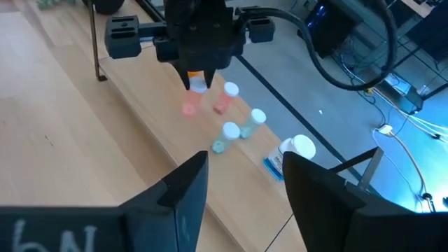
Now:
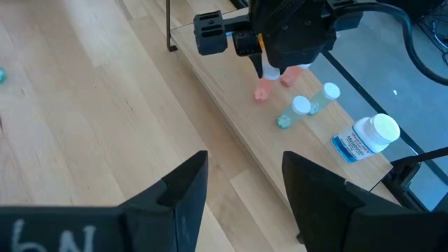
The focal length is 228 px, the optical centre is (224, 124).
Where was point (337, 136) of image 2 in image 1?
[267, 158]
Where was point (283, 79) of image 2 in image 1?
[216, 106]
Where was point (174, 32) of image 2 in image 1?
[103, 62]
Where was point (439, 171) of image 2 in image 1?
[360, 177]
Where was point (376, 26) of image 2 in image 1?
[300, 55]
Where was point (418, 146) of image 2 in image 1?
[341, 156]
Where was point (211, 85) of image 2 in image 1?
[144, 116]
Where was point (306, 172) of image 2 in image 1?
on the gripper
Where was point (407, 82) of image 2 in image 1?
[328, 102]
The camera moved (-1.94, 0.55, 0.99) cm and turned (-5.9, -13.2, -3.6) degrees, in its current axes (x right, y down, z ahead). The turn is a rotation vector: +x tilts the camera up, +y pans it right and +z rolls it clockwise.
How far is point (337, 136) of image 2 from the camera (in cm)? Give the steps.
In image 1: (267, 158)
Lens distortion: small
Corrected for the turn = (267, 158) rotated by (5.9, 13.2, 3.6) degrees = (322, 140)
Shift in x = 322 - 337 = -15 px
Pixels from centre = 322 - 224 = 98 px
Depth = (focal length × move right - pixels from centre × move ahead) / shift = (228 × (-1.94) - 98 × 0.99) / (-15) = (-442.32 - 97.02) / (-15) = -539.34 / (-15) = 36.0 cm
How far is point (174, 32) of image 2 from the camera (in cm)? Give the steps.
In image 1: (103, 62)
Lens distortion: small
Corrected for the turn = (103, 62) rotated by (5.9, 13.2, 3.6) degrees = (166, 37)
Shift in x = 166 - 174 = -8 px, too small to triangulate
Estimated depth ≈ 39.8 cm
